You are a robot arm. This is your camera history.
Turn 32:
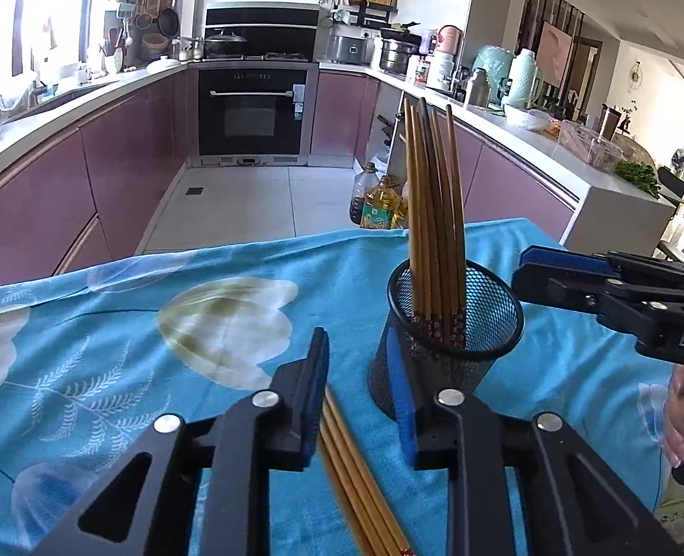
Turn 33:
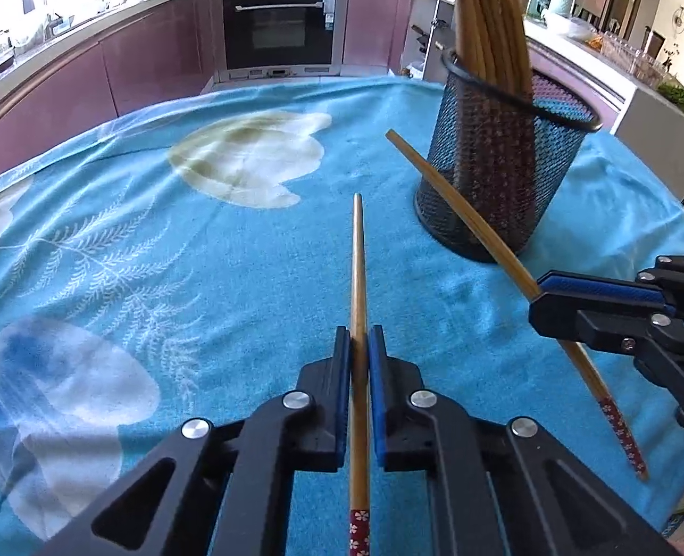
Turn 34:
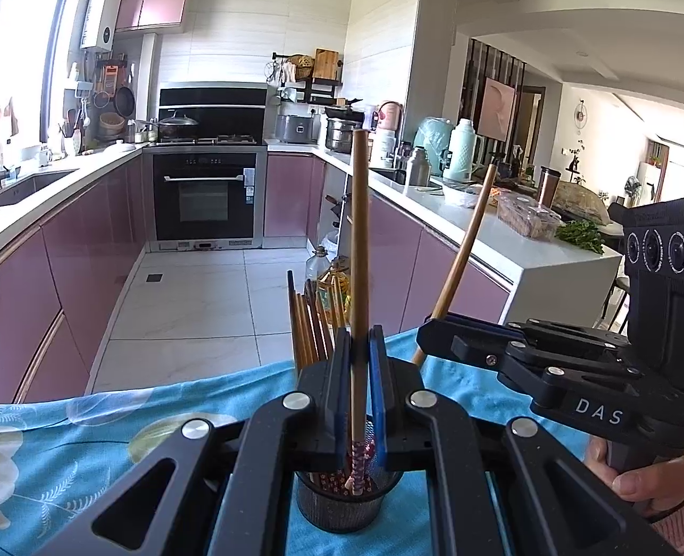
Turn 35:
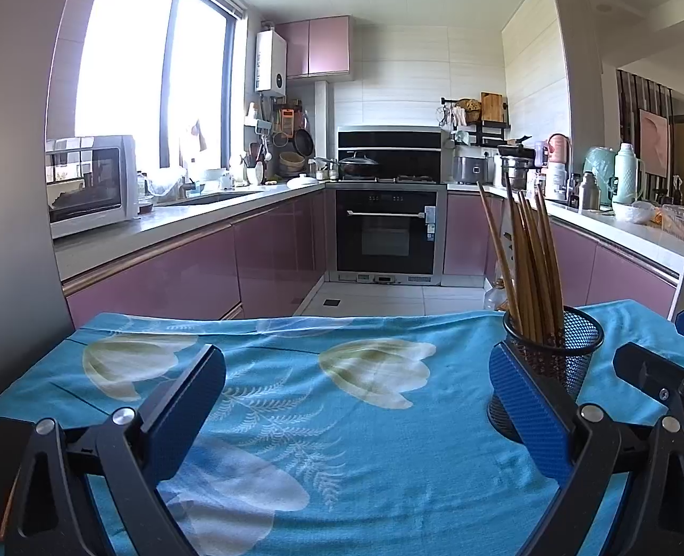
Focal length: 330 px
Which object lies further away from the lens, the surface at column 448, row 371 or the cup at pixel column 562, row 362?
surface at column 448, row 371
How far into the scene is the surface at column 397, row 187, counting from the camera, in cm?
230.6
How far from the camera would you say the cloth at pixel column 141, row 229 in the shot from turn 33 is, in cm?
17.5
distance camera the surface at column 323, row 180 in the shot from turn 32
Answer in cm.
221.2
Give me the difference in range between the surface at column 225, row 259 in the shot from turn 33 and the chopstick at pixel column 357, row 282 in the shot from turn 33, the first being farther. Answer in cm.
3.0
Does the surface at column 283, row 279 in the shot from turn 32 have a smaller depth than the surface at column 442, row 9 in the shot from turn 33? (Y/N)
Y
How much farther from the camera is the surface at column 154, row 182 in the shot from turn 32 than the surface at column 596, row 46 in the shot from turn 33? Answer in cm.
90.2
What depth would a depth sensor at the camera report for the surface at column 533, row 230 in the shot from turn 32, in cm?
47.8
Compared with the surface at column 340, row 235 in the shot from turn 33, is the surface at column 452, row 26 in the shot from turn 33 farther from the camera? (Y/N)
Y
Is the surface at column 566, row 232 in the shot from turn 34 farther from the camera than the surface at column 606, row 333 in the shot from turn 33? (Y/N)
Y
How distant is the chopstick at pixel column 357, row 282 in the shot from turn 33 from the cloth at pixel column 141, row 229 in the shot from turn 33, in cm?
14.0
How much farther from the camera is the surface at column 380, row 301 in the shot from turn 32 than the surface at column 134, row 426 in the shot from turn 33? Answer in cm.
20.7
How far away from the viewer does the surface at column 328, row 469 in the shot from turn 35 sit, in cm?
22.1
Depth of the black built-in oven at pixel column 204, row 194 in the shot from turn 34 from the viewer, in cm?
214.0
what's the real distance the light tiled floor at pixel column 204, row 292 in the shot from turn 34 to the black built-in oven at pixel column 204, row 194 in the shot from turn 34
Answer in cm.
74.5
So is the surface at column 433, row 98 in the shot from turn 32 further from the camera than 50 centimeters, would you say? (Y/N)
Y
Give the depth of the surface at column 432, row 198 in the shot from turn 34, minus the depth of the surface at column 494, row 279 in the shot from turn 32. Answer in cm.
91.2
